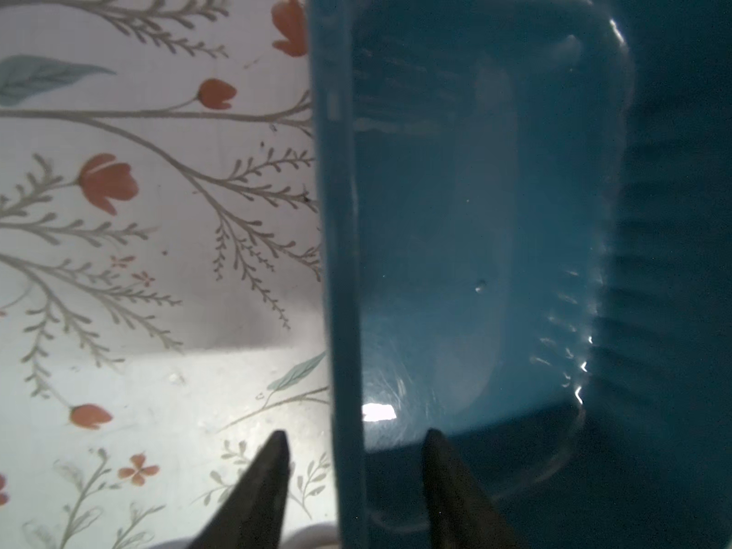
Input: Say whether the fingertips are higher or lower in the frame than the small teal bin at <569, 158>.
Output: lower
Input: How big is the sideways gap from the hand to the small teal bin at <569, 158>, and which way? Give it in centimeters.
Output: right 9.4 centimeters
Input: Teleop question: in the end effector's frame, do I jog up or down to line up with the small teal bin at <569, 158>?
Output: up
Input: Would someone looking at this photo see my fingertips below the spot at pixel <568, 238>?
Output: yes
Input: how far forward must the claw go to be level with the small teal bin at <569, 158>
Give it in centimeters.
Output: 8.2 centimeters
